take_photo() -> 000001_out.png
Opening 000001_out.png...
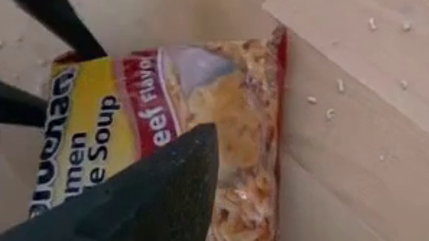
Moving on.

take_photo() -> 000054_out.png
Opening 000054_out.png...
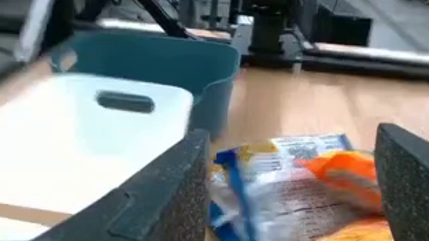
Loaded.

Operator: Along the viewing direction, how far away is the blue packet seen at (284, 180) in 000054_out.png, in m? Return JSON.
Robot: {"answer_m": 0.317}
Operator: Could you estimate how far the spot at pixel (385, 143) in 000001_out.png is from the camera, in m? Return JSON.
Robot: {"answer_m": 0.205}
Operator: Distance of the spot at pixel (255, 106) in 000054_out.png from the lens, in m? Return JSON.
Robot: {"answer_m": 0.597}
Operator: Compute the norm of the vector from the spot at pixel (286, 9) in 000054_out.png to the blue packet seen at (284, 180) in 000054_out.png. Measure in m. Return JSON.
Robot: {"answer_m": 0.477}
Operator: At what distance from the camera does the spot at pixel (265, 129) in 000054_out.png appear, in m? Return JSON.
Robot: {"answer_m": 0.540}
